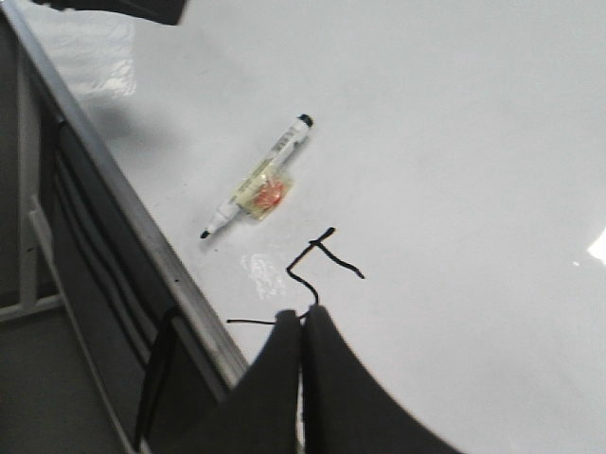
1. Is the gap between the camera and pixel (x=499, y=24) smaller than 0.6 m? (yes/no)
yes
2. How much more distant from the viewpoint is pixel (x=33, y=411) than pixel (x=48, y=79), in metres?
about 0.558 m
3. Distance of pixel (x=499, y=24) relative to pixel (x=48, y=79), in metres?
about 0.512 m
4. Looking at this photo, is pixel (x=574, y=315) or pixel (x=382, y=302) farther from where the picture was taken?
pixel (x=382, y=302)
